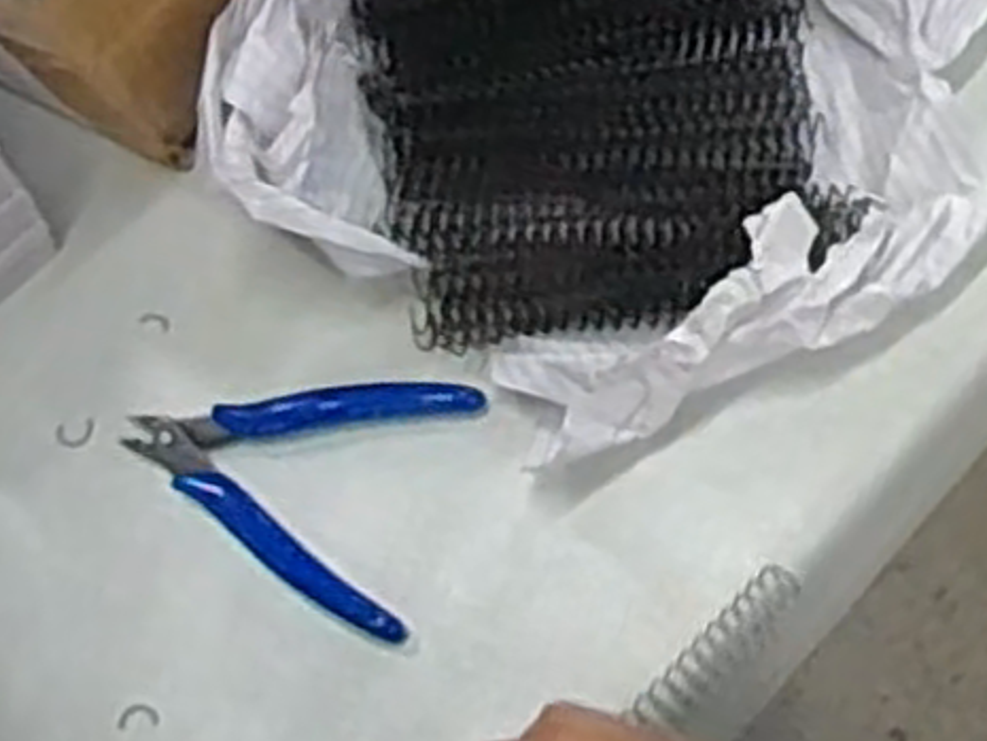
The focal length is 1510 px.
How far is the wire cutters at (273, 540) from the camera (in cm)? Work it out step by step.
Edge pixels: (134, 418), (478, 416)
Real span: about 11.6 cm
Span in the image = sqrt((478 - 134)^2 + (418 - 416)^2) = 344 px
Distance from the camera = focal length * real span / span in the image = 1510 * 11.6 / 344 = 50.9 cm
